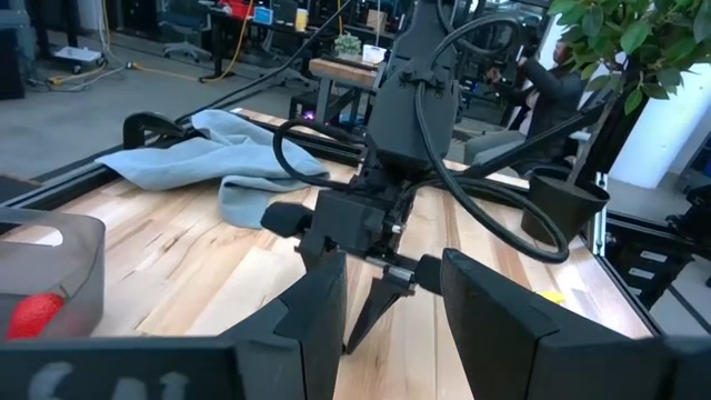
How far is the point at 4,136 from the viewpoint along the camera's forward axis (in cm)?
225.7

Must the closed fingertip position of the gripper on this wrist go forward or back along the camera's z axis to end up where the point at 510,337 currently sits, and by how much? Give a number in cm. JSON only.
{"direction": "back", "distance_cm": 4.3}

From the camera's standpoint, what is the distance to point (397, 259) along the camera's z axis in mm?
306

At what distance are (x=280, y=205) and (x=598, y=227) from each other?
1.838 feet

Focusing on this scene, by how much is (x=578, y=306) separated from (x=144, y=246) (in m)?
0.53

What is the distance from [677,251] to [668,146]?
4.32 m

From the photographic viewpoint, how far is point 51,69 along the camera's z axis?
340.9 cm

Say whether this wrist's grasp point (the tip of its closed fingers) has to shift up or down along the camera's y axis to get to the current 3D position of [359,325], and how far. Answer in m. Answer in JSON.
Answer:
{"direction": "down", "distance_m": 0.085}

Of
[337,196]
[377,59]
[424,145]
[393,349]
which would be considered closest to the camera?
[424,145]

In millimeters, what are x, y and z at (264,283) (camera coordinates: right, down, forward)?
(-99, 84, 378)

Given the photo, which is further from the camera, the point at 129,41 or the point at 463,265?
the point at 129,41

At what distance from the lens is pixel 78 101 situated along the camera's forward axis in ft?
9.84

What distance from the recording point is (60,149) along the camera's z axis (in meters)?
2.26

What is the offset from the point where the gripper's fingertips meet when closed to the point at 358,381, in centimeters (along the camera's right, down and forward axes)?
(-1.1, 13.0, 19.1)

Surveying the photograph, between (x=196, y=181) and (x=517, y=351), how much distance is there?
50.4 centimetres

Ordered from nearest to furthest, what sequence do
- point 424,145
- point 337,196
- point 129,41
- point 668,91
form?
point 424,145 → point 337,196 → point 668,91 → point 129,41

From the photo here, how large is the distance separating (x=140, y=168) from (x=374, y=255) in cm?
36.0

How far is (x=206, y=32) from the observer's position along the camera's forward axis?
496.6cm

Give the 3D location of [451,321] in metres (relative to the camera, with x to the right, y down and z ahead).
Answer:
(0.025, 0.032, 0.096)

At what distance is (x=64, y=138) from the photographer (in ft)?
7.90

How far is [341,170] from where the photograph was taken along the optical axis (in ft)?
2.26

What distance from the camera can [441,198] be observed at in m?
0.68

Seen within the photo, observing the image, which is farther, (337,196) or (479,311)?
(337,196)

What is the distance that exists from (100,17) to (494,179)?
5.44 m

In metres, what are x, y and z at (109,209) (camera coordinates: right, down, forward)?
(-0.304, 0.007, 0.434)

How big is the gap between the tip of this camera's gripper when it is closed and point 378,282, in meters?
0.20

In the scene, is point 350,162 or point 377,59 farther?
point 377,59
